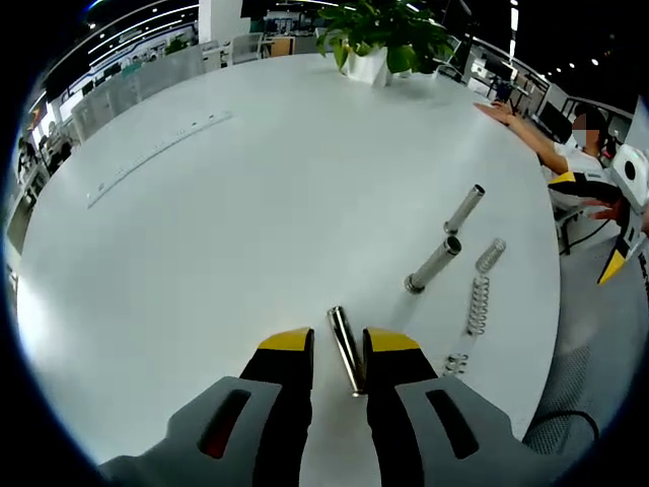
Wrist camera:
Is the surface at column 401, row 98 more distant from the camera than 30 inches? no
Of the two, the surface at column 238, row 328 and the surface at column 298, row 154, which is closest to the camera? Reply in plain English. The surface at column 238, row 328 is in front.
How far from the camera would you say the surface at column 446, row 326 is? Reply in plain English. 5.4 inches.
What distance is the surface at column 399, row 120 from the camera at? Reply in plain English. Approximately 13.2 inches.
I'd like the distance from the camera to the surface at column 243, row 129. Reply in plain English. Its depth is about 10.3 inches.
